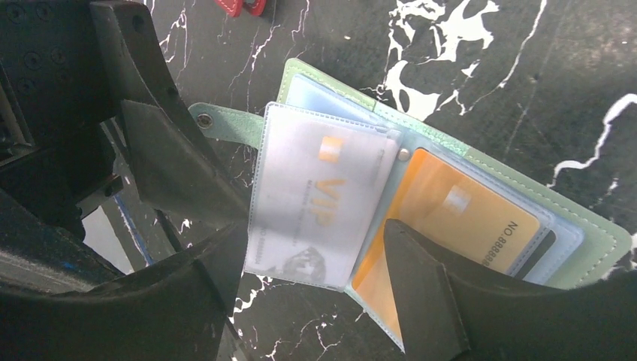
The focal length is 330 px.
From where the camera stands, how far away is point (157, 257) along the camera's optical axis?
14.57 inches

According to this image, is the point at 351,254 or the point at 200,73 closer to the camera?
the point at 351,254

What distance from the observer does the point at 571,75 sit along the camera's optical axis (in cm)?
10.5

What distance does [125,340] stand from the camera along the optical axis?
0.064 meters

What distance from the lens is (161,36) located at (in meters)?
0.269

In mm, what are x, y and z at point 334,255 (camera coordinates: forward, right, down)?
(164, 8, 36)

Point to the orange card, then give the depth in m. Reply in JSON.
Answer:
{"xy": [451, 218], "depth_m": 0.130}

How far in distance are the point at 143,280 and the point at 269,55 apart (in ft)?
0.495

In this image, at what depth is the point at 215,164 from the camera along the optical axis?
15.6cm

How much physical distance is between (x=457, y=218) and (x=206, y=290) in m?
0.096

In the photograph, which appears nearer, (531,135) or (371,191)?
(531,135)

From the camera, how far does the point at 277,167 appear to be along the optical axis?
0.474ft

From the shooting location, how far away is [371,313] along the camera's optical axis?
0.566ft

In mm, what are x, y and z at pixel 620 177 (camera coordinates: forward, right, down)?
(102, 96, -2)

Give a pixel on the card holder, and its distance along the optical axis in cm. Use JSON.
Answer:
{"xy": [601, 244], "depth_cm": 10.8}

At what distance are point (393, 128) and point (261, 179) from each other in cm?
6.3

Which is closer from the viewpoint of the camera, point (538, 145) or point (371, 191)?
point (538, 145)

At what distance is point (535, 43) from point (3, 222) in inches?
6.75

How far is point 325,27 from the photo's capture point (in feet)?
0.535
